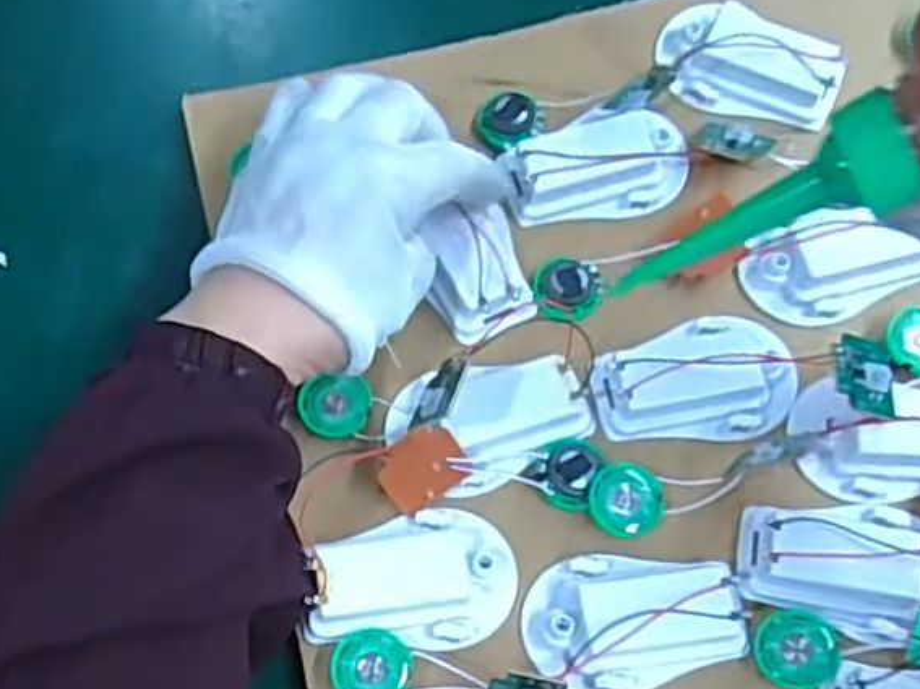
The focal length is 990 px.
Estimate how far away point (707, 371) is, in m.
0.384
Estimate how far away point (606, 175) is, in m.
0.417
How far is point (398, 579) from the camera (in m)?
0.352
